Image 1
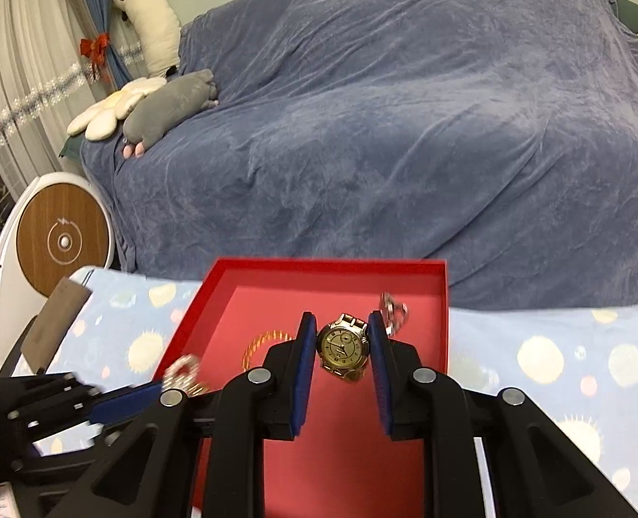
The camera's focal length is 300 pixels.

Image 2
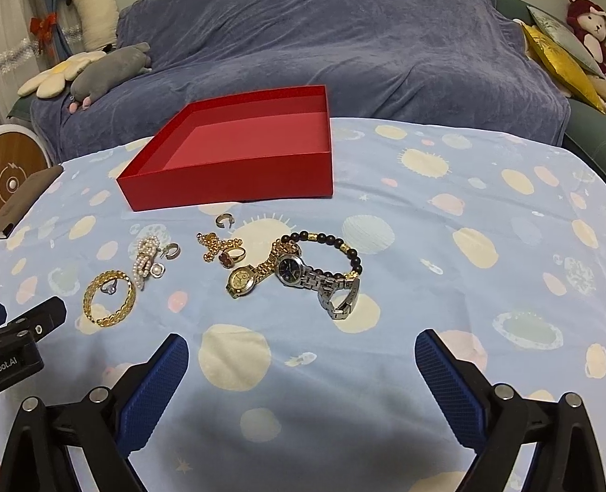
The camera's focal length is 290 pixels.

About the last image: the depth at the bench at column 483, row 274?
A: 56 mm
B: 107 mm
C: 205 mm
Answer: C
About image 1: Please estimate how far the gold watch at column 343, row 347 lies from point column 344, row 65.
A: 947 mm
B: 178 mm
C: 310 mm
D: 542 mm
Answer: A
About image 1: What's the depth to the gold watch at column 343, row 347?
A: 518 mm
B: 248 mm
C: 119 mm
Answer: C
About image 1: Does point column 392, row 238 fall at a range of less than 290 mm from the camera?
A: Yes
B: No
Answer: B
